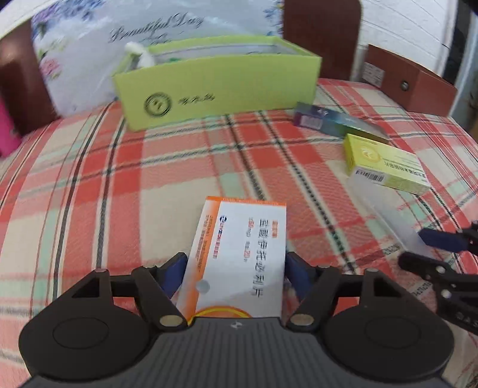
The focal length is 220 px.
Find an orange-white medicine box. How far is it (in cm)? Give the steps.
Position in the image: (234, 268)
Opposite edges: (188, 258), (284, 265)
Size in the image = √((284 - 188)² + (265 - 258)²) = 96 px
Physical size ≈ 6.2 cm
Distance from the camera = focal length · physical size / size in the image = 220 · 6.2 / 96 = 14.2 cm
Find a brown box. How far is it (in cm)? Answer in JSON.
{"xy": [395, 82], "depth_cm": 36.1}
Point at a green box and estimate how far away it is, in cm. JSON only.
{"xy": [277, 74], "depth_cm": 26.2}
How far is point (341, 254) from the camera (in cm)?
16.9
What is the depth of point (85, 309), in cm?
5.7
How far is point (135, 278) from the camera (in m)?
0.086
